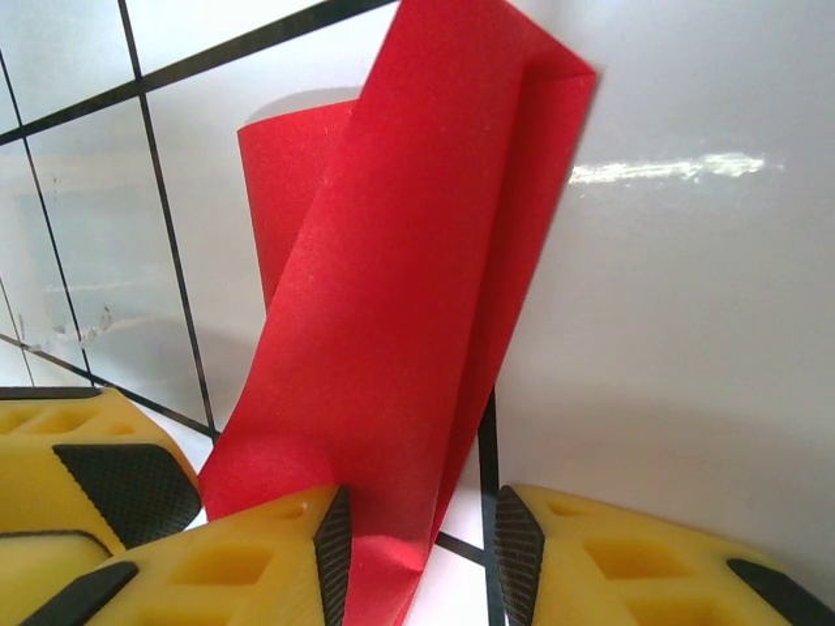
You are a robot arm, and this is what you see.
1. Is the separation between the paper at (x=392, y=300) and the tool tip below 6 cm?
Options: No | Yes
Yes
